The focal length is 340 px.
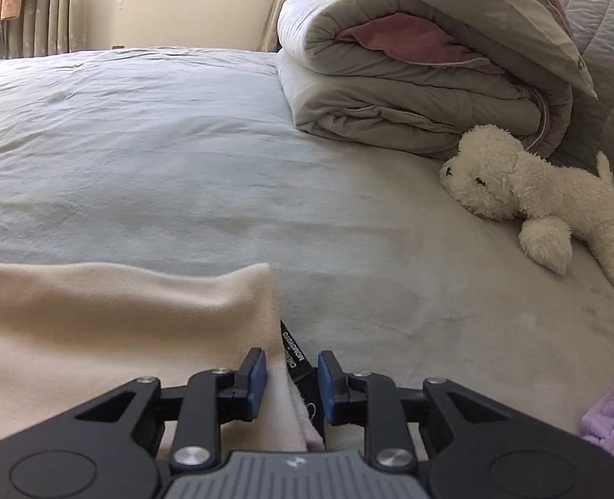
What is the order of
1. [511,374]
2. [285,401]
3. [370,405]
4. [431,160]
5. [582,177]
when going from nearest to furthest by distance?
1. [370,405]
2. [285,401]
3. [511,374]
4. [582,177]
5. [431,160]

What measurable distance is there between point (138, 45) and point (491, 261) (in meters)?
2.418

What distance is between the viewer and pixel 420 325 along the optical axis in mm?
226

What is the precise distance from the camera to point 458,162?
39.2cm

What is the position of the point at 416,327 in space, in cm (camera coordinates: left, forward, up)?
(-7.5, 22.4, -5.2)

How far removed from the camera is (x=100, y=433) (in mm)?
54

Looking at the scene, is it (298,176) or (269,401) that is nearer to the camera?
(269,401)

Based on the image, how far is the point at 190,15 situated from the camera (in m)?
1.749

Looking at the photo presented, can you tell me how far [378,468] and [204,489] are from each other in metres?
0.031

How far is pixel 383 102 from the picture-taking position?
0.460 m

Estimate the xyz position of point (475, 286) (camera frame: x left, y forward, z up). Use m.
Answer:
(-0.144, 0.269, -0.029)

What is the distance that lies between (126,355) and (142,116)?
41.8cm

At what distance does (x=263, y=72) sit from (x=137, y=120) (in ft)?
1.556

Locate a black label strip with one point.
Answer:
[294,352]

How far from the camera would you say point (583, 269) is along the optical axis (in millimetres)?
332

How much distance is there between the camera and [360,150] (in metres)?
0.452

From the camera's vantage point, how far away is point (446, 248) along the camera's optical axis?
303 millimetres

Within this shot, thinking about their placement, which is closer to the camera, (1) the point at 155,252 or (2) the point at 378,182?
(1) the point at 155,252
